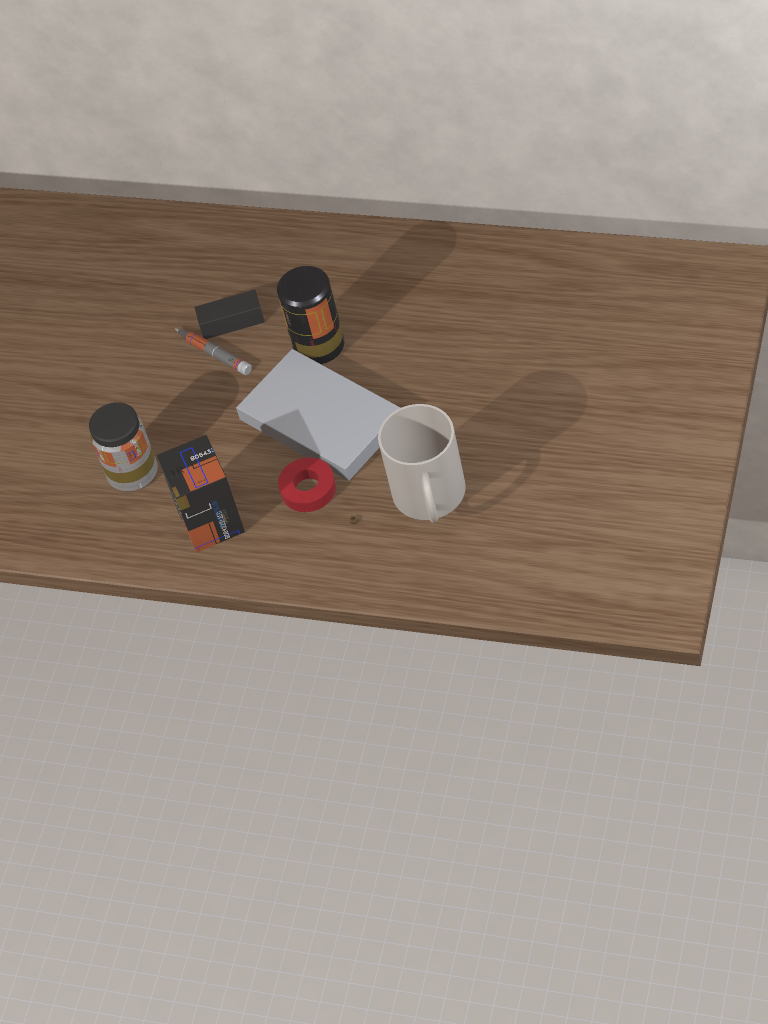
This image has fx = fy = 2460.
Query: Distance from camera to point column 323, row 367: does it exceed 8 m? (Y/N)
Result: N
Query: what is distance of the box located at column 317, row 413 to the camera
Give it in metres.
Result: The camera is separated from the box located at column 317, row 413 by 3.03 m.
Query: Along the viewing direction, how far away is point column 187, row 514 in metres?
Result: In camera coordinates, point column 187, row 514 has a depth of 2.91 m.
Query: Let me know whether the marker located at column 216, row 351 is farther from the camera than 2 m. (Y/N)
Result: Y
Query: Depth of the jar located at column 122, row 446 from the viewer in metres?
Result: The depth of the jar located at column 122, row 446 is 2.96 m.
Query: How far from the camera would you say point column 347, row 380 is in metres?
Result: Point column 347, row 380 sits 3.05 m from the camera.
